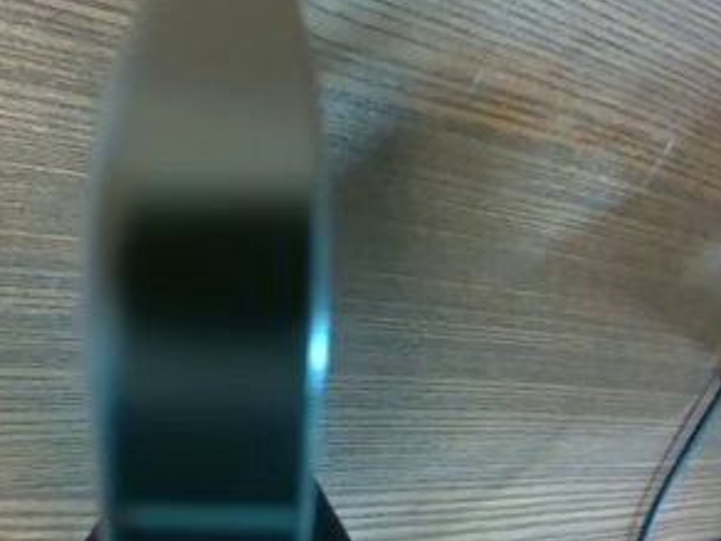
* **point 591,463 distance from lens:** 13.5 in
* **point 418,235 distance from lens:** 8.8 in
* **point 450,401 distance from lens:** 10.6 in
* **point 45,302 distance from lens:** 6.7 in
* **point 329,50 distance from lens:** 7.1 in
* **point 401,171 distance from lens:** 8.3 in
